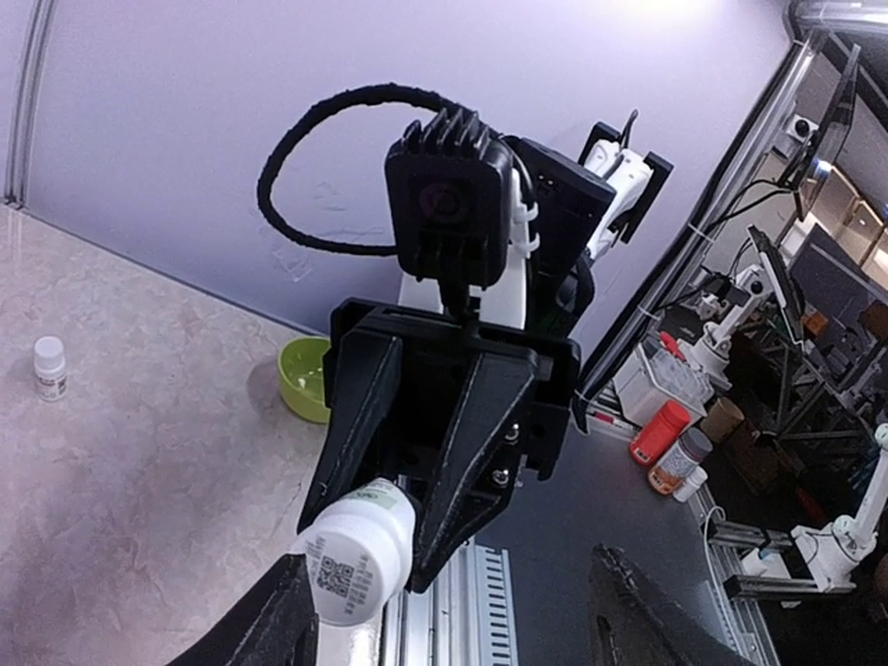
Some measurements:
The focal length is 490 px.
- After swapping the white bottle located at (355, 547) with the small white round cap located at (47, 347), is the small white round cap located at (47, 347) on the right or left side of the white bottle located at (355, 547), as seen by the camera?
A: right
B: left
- A
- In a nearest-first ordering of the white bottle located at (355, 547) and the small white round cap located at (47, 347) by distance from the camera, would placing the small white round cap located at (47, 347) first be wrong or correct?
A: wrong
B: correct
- A
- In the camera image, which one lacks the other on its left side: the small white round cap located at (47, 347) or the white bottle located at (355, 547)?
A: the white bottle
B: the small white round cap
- B
